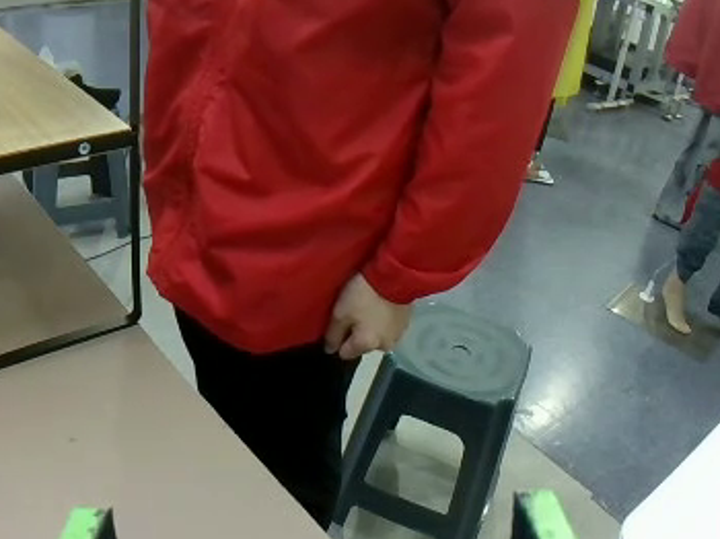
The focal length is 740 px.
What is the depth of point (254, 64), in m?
0.553
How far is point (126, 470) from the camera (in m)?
0.452
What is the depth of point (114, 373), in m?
0.526
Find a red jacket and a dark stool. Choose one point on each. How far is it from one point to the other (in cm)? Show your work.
Red jacket: at (363, 3), depth: about 50.5 cm
Dark stool: at (455, 377), depth: about 126.5 cm
Offset across the image: about 42.1 cm
Depth offset = 126.5 - 50.5 = 76.0 cm
Distance = sqrt(offset across the image^2 + depth offset^2) = sqrt(42.1^2 + 76.0^2) = 86.9 cm
